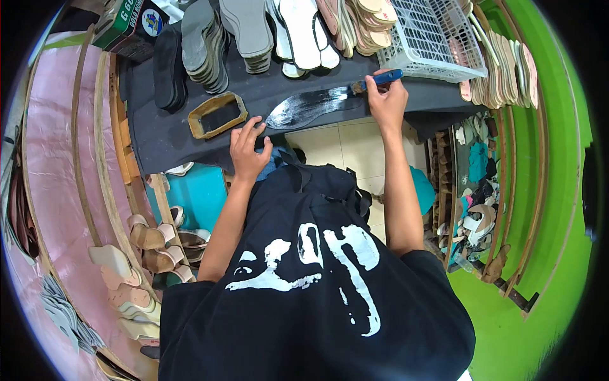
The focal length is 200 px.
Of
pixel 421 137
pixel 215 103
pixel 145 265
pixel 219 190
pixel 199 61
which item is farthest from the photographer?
pixel 421 137

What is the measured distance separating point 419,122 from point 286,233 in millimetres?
1186

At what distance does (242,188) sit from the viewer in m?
0.454

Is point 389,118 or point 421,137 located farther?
point 421,137

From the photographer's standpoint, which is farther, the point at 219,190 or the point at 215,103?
the point at 219,190

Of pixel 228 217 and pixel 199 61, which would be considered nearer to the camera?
pixel 199 61

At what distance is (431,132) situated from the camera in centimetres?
98.1

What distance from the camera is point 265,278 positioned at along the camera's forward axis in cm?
23.8

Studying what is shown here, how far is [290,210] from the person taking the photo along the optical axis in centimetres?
35.4

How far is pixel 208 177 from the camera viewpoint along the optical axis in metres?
0.734

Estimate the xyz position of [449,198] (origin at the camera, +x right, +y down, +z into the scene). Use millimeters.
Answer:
(974, 44, 989)

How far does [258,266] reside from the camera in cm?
26.2

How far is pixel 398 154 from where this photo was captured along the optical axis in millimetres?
347

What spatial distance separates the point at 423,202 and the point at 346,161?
1.973ft

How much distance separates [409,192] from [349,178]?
171 millimetres

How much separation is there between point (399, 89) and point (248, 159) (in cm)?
35.1

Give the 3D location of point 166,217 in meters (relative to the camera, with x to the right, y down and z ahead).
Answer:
(-0.430, 0.085, 0.526)

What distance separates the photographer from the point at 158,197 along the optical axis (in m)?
0.504

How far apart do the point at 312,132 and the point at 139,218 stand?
3.572ft

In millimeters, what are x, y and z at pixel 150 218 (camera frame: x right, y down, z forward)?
(-777, 140, 802)

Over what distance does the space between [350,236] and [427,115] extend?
104.7cm

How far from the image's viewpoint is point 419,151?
1311mm

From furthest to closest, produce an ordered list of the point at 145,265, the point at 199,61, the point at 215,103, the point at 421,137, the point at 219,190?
the point at 421,137, the point at 219,190, the point at 145,265, the point at 215,103, the point at 199,61
